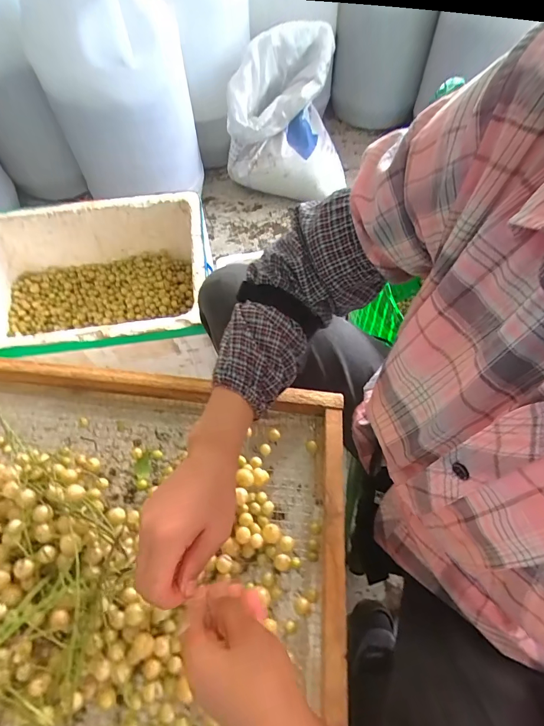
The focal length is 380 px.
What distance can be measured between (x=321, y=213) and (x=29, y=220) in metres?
0.751

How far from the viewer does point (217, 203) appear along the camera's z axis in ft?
4.351

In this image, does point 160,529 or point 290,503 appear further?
point 290,503

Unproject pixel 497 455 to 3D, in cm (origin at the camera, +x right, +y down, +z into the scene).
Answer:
(13.2, 5.4, 22.1)

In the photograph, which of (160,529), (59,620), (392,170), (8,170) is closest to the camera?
(392,170)

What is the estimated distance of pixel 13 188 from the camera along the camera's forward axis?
50.94 inches

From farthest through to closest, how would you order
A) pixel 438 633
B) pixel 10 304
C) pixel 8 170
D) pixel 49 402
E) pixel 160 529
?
pixel 8 170, pixel 10 304, pixel 49 402, pixel 438 633, pixel 160 529

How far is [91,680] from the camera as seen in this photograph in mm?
361

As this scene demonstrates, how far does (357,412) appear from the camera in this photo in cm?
49.9

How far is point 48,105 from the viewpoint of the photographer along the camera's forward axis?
899 mm

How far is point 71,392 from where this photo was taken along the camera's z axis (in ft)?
1.738

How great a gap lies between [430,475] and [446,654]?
0.253m

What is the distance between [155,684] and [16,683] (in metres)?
0.120

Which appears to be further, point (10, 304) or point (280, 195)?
point (280, 195)

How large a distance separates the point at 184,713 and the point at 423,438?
13.32 inches

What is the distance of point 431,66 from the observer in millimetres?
1268

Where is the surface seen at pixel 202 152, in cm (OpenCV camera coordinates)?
(-22.8, -68.5, 123.0)

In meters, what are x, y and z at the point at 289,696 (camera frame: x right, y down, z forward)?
(0.011, 0.209, 0.237)

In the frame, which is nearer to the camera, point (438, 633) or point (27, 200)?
point (438, 633)

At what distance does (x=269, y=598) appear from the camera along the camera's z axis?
1.281 feet

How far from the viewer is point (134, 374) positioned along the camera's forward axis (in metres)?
0.504

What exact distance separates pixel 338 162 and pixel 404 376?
4.004 ft

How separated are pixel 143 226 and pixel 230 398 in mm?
648
